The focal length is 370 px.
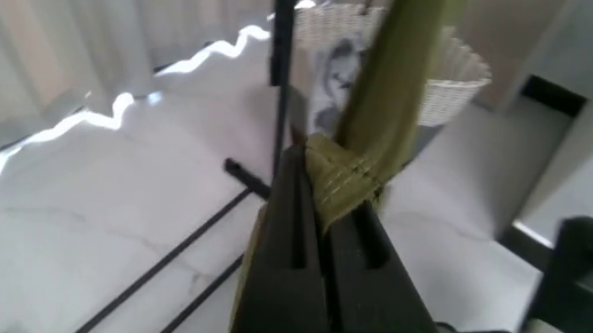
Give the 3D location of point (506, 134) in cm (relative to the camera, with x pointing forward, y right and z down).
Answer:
(139.5, 77.0, -11.8)

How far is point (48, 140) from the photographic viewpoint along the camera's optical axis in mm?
1178

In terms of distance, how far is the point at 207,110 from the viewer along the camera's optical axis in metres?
1.34

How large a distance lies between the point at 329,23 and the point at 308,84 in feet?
0.93

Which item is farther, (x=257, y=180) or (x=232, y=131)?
(x=232, y=131)

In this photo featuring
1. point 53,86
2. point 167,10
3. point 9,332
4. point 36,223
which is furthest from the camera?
point 167,10

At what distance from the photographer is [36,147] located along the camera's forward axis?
115.6 centimetres

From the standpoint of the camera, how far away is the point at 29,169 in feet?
3.60

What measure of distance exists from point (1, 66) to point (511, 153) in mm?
1611

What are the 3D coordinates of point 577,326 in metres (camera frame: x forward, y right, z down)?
(0.483, 0.352, 0.201)

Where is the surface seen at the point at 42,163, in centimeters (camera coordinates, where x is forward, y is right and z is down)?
(111.8, -78.6, -1.0)

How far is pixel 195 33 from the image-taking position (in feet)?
4.67

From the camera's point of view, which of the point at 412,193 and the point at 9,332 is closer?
the point at 9,332

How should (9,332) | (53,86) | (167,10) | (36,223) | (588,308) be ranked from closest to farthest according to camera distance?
(588,308), (9,332), (36,223), (53,86), (167,10)

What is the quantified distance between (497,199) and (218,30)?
1.20 meters

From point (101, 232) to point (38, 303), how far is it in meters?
0.22

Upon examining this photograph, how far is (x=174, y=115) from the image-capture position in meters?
1.31

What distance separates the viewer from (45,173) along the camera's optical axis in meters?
1.10

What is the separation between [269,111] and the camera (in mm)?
1364

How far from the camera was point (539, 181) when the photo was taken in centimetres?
115.7

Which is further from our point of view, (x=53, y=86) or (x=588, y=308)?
(x=53, y=86)

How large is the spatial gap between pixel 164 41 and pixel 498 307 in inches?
52.63

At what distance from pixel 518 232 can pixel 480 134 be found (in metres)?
0.46
